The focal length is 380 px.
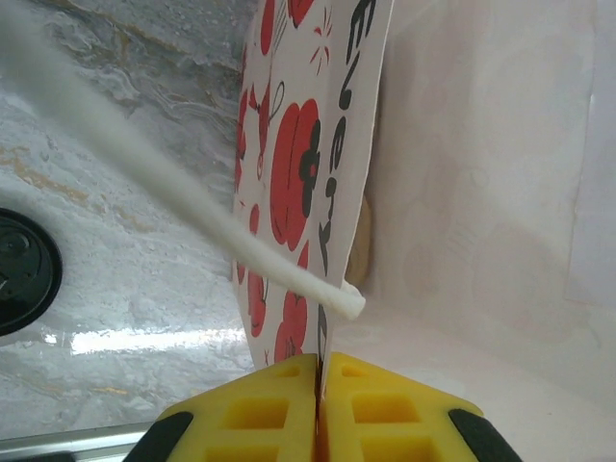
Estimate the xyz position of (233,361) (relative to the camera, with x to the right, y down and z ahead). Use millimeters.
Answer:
(-72, 118, 343)

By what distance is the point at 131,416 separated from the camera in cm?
31.7

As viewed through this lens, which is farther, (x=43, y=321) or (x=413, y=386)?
(x=43, y=321)

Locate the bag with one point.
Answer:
(308, 173)

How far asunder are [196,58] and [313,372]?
0.295 metres

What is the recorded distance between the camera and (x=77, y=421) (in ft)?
0.993

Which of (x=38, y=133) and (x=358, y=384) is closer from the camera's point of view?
(x=358, y=384)

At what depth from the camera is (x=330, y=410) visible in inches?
2.49

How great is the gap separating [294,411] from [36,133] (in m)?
0.303

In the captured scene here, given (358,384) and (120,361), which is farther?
(120,361)

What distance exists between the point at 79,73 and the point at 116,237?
0.405ft

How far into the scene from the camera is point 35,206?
10.83 inches

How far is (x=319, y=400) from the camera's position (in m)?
0.070

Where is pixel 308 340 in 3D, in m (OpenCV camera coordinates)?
(-0.001, 0.028, 0.098)

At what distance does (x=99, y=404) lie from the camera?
12.09 inches

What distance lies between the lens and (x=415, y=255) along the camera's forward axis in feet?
0.940

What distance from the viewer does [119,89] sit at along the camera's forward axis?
28.5 centimetres

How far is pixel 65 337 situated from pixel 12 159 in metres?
0.139
